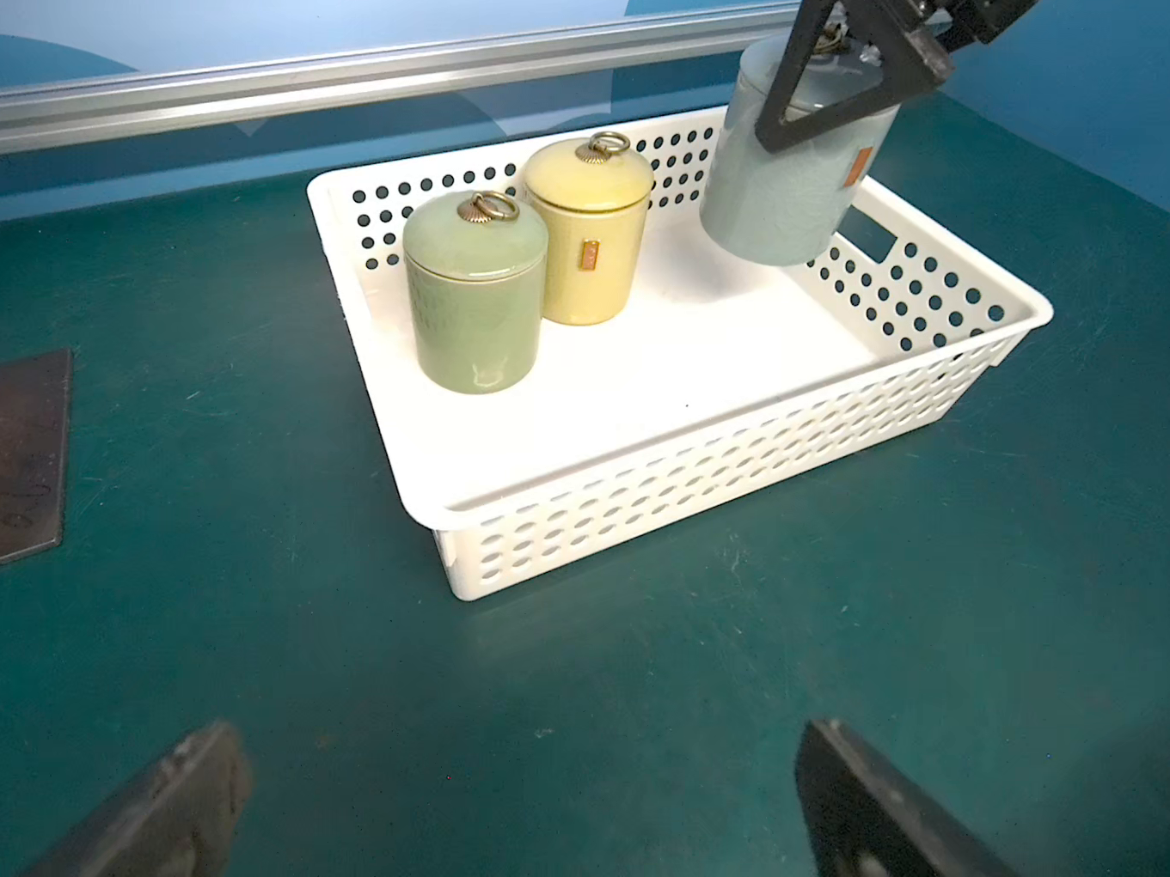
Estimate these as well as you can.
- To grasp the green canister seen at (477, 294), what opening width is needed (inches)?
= 2.9
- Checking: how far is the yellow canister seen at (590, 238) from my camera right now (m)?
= 0.343
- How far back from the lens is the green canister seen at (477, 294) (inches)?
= 11.7
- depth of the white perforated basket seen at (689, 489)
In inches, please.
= 10.7
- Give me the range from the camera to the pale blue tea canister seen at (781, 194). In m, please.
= 0.296
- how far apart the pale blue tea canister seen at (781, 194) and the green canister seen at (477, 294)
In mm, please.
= 163
